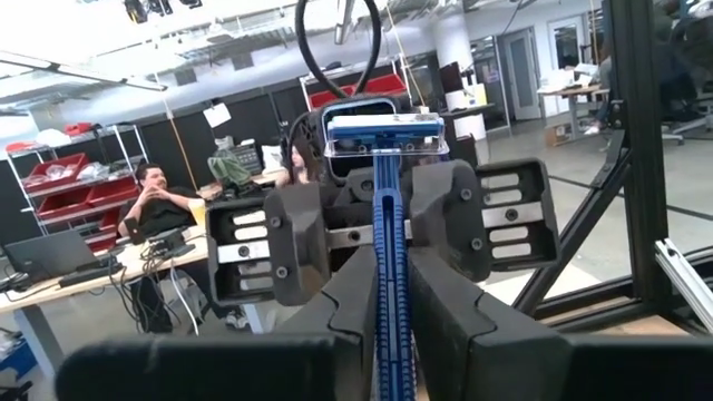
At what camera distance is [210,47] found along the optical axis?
438.9 centimetres

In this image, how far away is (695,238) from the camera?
224.9 cm

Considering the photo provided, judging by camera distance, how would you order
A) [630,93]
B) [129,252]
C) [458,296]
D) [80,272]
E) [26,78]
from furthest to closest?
[26,78]
[129,252]
[80,272]
[630,93]
[458,296]

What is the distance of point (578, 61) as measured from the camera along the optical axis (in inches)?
196.04

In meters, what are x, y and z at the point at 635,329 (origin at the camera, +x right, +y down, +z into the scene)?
(0.366, 0.166, 0.473)

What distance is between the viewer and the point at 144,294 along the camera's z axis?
222.0 centimetres

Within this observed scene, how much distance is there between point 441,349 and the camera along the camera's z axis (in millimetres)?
72

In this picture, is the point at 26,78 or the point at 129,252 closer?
the point at 129,252

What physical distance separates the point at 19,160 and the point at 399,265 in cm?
541.6

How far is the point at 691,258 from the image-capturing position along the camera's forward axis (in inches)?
21.51

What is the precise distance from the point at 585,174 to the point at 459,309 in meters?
4.339

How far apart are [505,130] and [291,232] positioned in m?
5.445

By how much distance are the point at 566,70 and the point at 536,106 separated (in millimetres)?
547

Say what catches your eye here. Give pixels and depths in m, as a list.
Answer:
- blue razor (382,223): 0.110 m

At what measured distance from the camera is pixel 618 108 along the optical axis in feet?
1.413

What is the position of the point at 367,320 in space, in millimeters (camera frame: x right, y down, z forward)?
(1, 23, 71)

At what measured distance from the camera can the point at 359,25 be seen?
4749 millimetres

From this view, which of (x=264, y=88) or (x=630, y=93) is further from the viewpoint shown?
(x=264, y=88)
